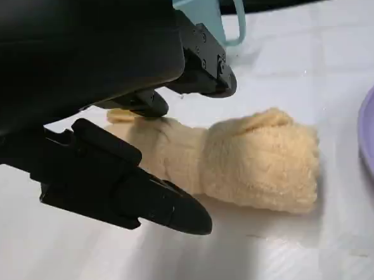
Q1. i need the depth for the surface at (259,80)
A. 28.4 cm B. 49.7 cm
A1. A. 28.4 cm

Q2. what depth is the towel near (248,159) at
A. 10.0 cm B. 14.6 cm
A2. B. 14.6 cm

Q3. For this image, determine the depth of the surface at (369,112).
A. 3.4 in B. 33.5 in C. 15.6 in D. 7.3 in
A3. D. 7.3 in

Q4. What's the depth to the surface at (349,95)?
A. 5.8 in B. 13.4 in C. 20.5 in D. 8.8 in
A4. D. 8.8 in

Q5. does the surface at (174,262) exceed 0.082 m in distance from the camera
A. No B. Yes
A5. B. Yes

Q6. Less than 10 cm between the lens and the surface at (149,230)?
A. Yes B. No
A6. B. No

